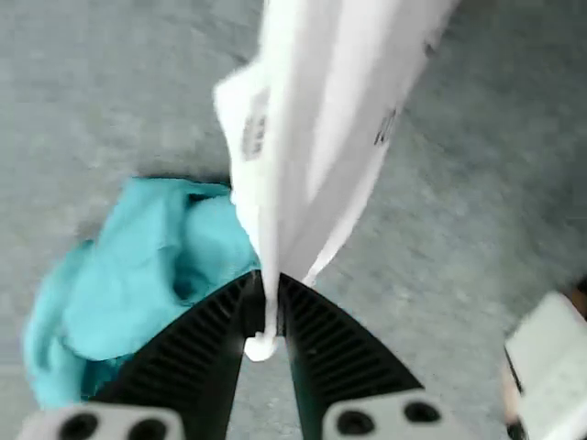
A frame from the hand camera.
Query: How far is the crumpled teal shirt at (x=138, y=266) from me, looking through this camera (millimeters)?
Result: 264 mm
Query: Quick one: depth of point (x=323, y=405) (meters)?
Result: 0.081 m
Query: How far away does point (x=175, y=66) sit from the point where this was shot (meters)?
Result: 0.276 m
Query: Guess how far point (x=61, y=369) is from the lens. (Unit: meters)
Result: 0.277 m
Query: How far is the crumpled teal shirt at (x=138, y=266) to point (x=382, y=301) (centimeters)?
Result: 15.8 cm
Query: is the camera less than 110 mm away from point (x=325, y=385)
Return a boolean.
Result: true
